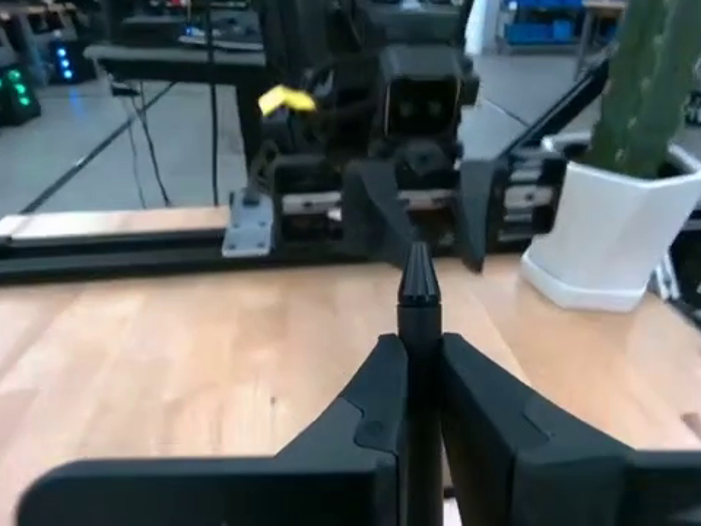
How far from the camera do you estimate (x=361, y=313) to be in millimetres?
445

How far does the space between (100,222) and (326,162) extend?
42.0cm

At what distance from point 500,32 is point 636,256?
19.478 ft

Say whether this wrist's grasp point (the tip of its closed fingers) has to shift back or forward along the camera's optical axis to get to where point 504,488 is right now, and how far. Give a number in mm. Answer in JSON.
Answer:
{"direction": "back", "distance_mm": 48}

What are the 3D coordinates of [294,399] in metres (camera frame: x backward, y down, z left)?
(-0.354, 0.102, 0.042)

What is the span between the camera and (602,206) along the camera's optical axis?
388 millimetres

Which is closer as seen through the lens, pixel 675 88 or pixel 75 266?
pixel 675 88

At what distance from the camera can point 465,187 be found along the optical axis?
271mm

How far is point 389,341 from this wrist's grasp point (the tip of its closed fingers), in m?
0.011

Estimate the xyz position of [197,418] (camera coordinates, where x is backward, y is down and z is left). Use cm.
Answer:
(-33.9, 11.1, 10.8)

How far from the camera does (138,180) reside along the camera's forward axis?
3076 mm

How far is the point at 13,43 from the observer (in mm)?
4716

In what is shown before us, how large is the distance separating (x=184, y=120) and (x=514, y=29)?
3905 millimetres

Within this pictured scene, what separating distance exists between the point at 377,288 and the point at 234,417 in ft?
0.645

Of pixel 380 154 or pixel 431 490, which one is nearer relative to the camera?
pixel 431 490

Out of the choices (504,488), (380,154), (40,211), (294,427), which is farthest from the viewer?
(40,211)

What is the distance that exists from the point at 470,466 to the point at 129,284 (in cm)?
48.3

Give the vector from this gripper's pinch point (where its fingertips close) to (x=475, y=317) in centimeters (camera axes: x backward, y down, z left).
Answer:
(-32.7, 3.1, -10.2)

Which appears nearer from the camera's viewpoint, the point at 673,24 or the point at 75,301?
the point at 673,24

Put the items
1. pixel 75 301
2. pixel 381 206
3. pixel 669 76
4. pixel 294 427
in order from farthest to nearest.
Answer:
1. pixel 75 301
2. pixel 669 76
3. pixel 294 427
4. pixel 381 206

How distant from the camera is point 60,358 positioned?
39.4 cm

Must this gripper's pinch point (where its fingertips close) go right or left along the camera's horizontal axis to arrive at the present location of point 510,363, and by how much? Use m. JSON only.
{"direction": "right", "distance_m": 0.117}

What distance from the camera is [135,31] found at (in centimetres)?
101.9

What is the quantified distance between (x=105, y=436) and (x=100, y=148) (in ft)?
12.497

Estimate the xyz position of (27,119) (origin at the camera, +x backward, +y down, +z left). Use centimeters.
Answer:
(-424.4, -125.9, 282.7)

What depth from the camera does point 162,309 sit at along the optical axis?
1.486 feet

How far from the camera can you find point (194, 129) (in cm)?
378.2
